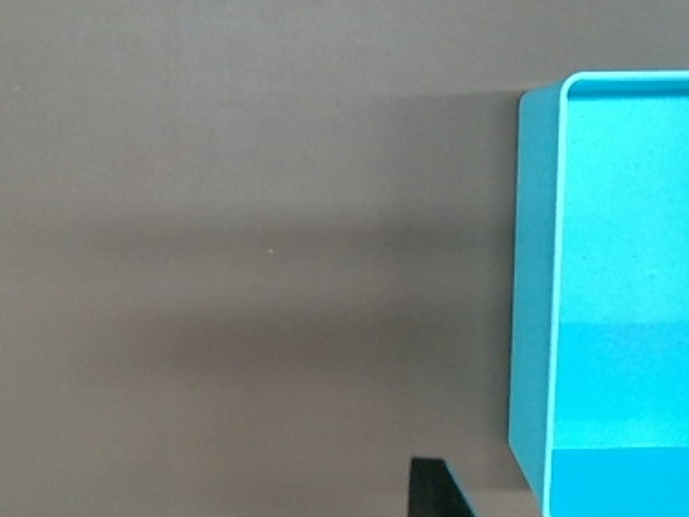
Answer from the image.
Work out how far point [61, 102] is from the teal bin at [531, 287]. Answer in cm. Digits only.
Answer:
38.7
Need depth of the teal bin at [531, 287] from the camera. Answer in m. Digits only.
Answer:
0.553
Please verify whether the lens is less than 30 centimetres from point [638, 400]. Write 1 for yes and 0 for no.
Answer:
0
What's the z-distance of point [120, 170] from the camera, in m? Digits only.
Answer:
0.545
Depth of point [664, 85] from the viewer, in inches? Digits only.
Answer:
22.2
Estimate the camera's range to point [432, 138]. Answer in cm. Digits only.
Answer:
57.0
